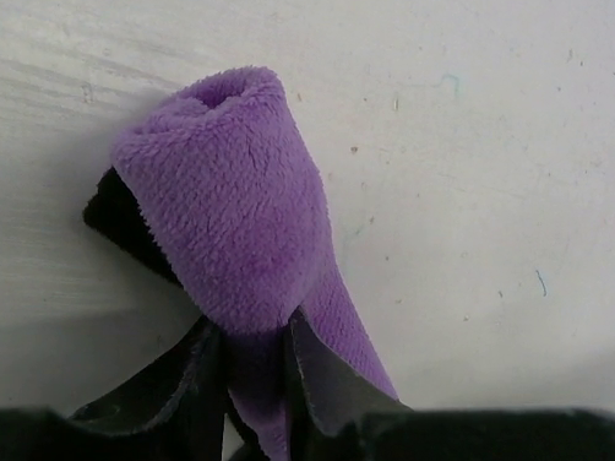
Prompt: Pick the nearer of the spot at pixel [581, 265] and the spot at pixel [496, 33].
Response: spot at pixel [496, 33]

Prompt: How far does the spot at pixel [87, 238] lie from the point of view of this shot? I need it in cm. Number only.
Response: 13.5

Prompt: Pick the farther one: the spot at pixel [222, 112] or the spot at pixel [325, 74].
Response: spot at pixel [325, 74]

Prompt: Tell me: the spot at pixel [306, 71] or the spot at pixel [523, 204], which is nearer the camera?
Response: spot at pixel [306, 71]

Prompt: Straight-line distance, the spot at pixel [523, 204] to the spot at pixel [306, 71]? I need it in cm. Number only.
Response: 16.4

